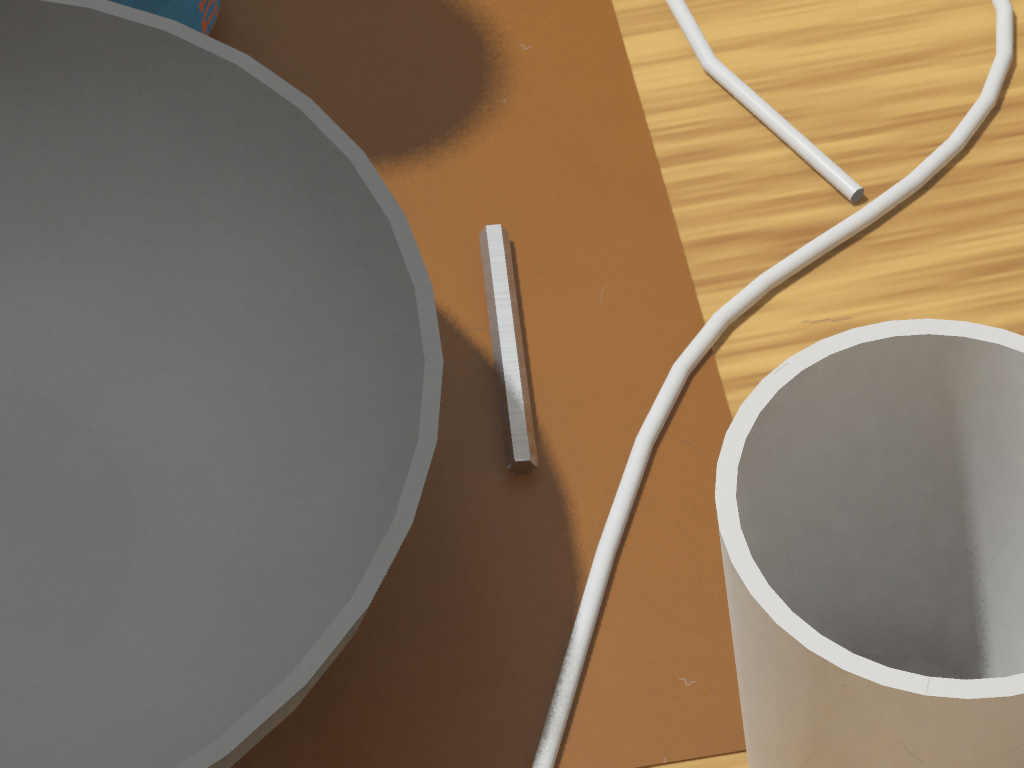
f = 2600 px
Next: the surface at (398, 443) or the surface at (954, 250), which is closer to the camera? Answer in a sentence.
The surface at (398, 443) is in front.
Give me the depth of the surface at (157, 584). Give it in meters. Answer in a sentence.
It's about 0.449 meters away.
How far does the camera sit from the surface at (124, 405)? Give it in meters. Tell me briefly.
Close to 0.472 meters.
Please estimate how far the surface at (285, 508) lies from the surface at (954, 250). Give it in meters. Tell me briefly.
~0.143 meters
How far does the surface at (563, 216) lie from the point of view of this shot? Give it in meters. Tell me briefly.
Approximately 0.506 meters.
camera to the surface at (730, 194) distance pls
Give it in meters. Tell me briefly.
Somewhere near 0.510 meters.
